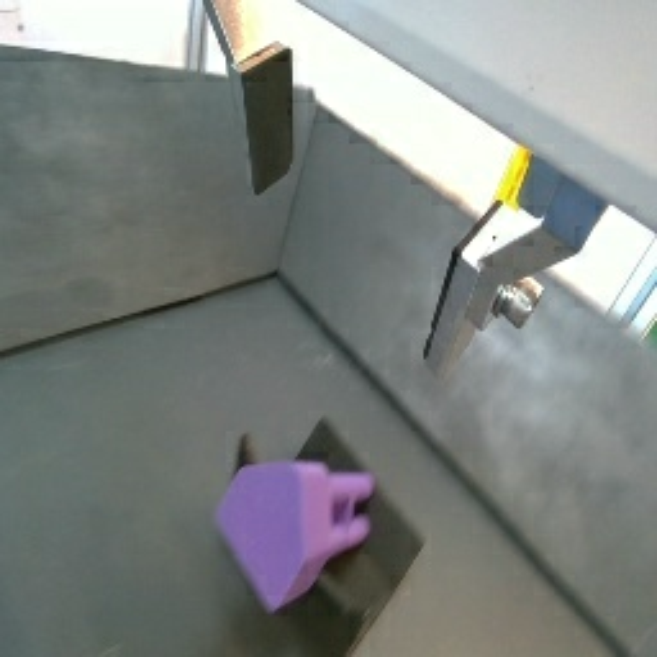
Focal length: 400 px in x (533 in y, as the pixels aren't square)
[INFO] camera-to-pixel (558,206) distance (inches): 3
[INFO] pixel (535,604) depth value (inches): 14
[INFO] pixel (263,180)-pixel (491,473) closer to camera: pixel (263,180)
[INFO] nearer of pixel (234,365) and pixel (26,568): pixel (26,568)
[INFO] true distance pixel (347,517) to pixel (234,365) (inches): 8
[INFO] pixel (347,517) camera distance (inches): 11
